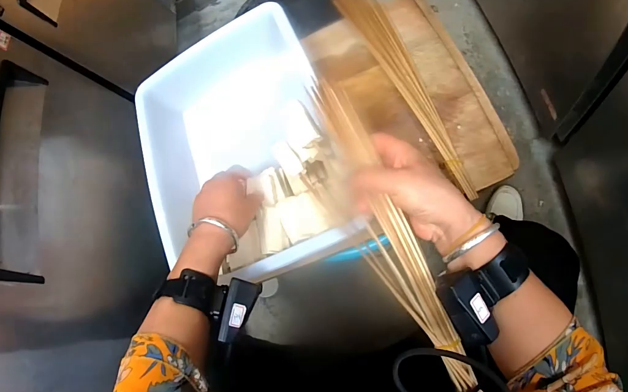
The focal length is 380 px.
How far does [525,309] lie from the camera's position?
0.276 metres

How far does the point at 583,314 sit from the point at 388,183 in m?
0.732

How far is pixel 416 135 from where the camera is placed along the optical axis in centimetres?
50.2

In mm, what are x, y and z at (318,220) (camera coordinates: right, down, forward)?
(6, 30, 457)

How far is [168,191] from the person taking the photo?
0.533 meters

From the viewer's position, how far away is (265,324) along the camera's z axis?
931mm

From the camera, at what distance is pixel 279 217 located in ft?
1.535

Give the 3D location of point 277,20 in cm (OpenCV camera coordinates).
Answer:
(-5.3, -24.6, 48.8)

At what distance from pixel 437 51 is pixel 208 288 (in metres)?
0.447

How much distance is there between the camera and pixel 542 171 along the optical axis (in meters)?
0.772

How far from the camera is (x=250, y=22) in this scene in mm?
497

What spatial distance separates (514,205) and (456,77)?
386 millimetres

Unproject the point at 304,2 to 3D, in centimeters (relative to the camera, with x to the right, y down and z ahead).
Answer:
(-3.3, -57.8, 102.4)

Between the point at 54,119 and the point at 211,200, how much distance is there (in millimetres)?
325

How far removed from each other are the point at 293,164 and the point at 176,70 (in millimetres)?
259

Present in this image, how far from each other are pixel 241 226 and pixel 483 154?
1.067ft

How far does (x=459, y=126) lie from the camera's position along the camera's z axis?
1.588ft

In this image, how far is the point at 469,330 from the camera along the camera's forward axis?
0.917 feet
